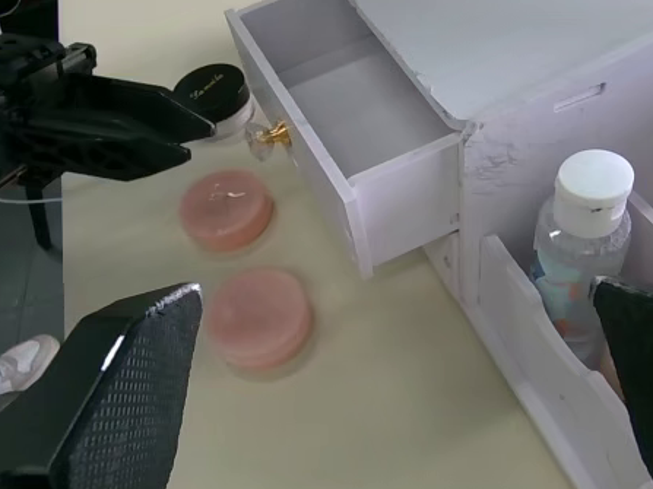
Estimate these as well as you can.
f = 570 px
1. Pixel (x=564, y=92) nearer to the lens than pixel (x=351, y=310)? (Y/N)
Y
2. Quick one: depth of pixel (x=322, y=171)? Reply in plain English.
0.209 meters.
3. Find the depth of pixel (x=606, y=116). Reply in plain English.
Around 0.208 meters.
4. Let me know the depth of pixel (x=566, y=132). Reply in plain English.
0.207 meters from the camera.
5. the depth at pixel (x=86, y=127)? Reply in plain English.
Depth: 0.227 meters.
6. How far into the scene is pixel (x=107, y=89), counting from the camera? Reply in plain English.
Roughly 0.259 meters from the viewpoint.
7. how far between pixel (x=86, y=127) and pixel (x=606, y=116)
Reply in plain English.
~0.199 meters
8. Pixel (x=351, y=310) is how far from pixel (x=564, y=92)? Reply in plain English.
I'd say 0.152 meters.
